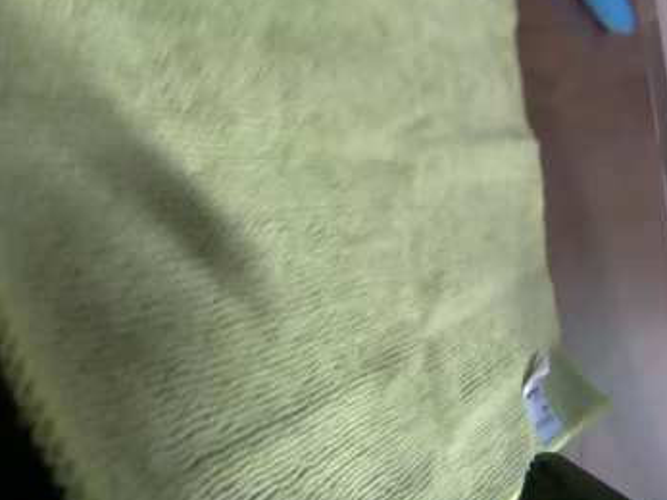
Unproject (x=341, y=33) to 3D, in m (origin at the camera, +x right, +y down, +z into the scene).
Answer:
(0.002, -0.062, 0.181)

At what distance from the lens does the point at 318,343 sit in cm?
15.7

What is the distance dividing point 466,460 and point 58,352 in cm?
16.6

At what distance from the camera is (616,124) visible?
1.890 feet

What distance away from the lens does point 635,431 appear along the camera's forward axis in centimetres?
50.6

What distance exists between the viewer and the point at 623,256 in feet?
1.785

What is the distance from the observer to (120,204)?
110mm

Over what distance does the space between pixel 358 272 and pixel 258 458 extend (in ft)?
0.206

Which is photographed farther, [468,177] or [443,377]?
[468,177]

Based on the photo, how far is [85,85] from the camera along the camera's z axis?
0.350ft

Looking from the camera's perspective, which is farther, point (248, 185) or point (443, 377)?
point (443, 377)

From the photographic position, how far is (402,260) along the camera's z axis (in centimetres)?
19.8

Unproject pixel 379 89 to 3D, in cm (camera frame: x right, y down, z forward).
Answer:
(1.4, -5.0, 19.7)

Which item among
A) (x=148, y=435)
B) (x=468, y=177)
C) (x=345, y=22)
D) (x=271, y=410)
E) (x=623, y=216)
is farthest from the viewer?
(x=623, y=216)

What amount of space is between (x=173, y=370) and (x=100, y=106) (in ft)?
0.165

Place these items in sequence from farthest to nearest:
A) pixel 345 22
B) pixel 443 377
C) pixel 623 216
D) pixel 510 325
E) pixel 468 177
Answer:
pixel 623 216 > pixel 510 325 > pixel 468 177 > pixel 443 377 > pixel 345 22

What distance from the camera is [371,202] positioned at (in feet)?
0.610

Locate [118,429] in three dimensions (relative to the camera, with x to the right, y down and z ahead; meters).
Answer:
(-0.036, 0.030, 0.102)

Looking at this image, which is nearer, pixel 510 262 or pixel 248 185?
pixel 248 185

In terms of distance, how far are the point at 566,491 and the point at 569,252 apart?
0.330 meters

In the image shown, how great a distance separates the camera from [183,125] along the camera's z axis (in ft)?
0.411

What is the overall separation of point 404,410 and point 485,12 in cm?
19.0

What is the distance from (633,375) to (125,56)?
1.682 ft
